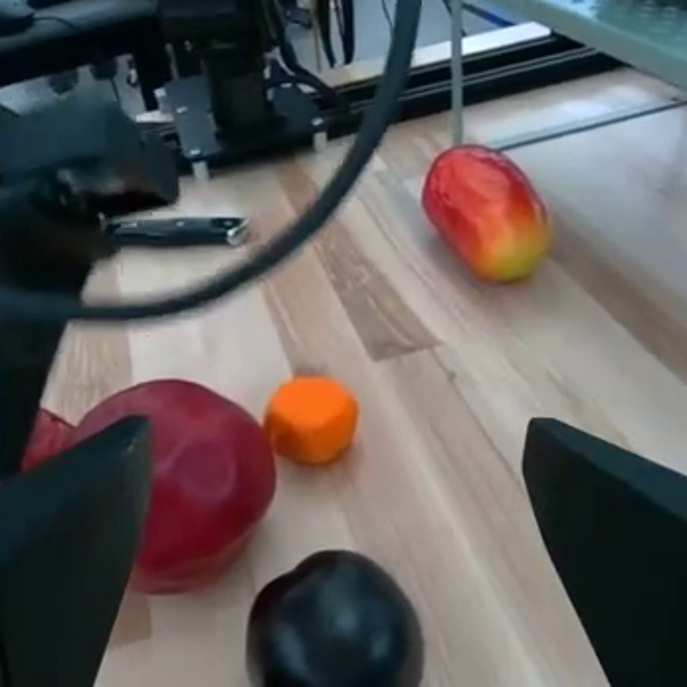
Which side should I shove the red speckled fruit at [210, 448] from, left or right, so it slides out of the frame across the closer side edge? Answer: Right.
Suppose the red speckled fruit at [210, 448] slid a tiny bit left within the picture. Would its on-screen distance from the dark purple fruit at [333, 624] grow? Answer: Yes.
